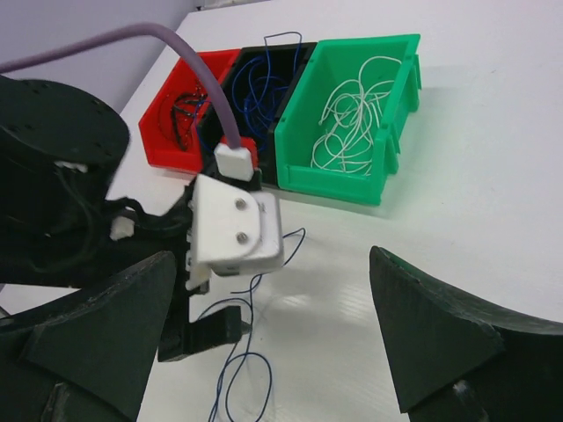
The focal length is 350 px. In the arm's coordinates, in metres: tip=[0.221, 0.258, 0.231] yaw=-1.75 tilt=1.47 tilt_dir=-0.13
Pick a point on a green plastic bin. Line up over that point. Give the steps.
Green plastic bin: at (337, 61)
Where the gripper would land: (377, 353)
Gap right in the image ≈ 0.019 m (measured in the arm's xy plane; from this camera angle, the point appears left of the landing spot)
Gap up in the image ≈ 0.318 m
Image right, in the arm's axes = (cos(yaw), sin(yaw)) = (cos(-1.75), sin(-1.75)) = (-0.178, -0.984)
Image up, in the arm's axes = (-sin(yaw), cos(yaw)) = (0.984, -0.178)
Move = gap right × image right + gap up × image up = 0.019 × (-0.178, -0.984) + 0.318 × (0.984, -0.178) = (0.310, -0.075) m
New position = tip + move = (0.221, 0.258) + (0.310, -0.075) = (0.531, 0.183) m
Distance to move = √(0.310² + (-0.075)²) = 0.319 m
Lined up to begin with (within 0.02 m)? 0.319 ≥ 0.02, so no
